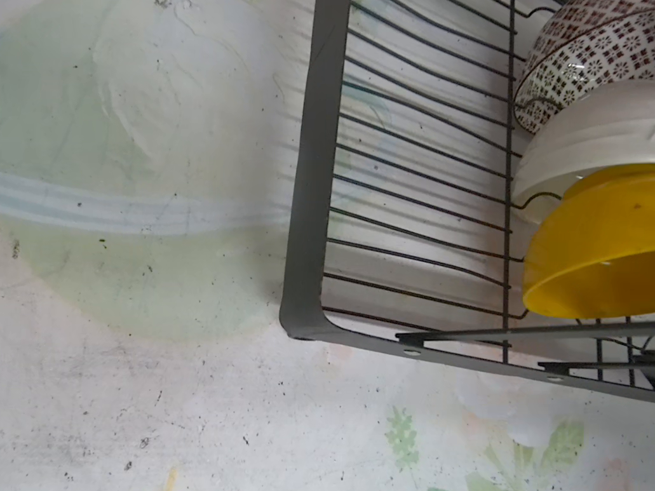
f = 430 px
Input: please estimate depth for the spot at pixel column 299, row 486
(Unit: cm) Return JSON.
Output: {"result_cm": 22.3}
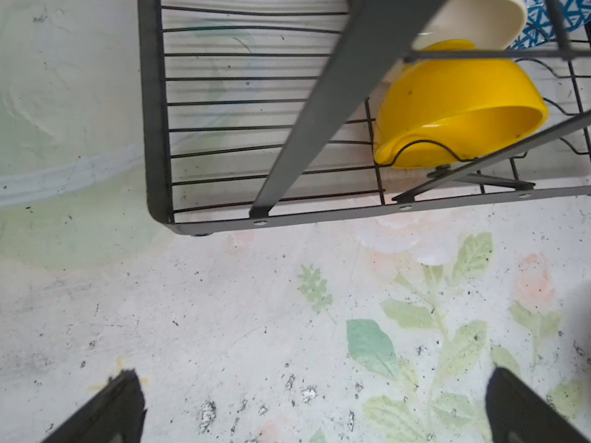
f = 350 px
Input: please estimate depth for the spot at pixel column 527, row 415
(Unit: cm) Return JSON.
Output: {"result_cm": 8.2}
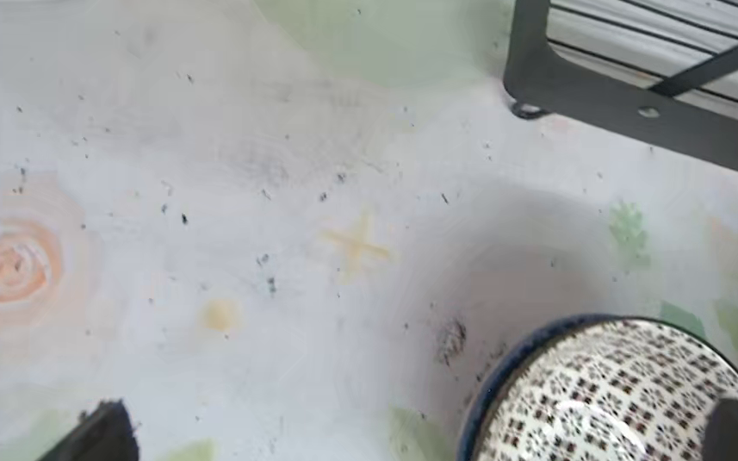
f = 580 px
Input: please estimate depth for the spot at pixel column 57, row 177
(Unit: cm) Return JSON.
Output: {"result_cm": 25.6}
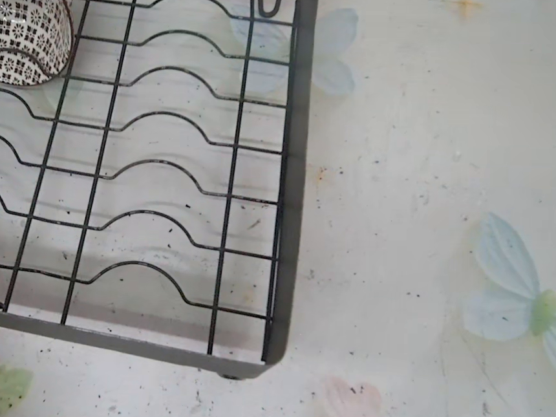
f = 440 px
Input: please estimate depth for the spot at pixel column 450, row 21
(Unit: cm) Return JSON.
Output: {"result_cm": 42.5}
